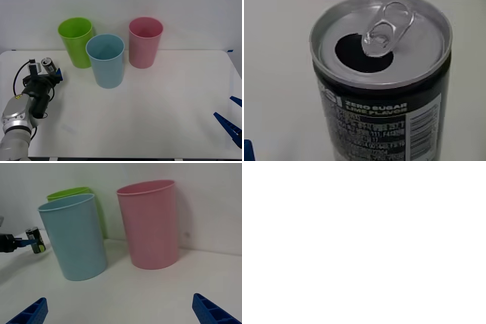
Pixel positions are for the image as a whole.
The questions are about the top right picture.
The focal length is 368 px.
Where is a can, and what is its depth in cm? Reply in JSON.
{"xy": [382, 108], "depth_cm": 12.2}
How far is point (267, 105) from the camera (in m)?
0.246
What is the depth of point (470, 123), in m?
0.231
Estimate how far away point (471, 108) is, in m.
0.241
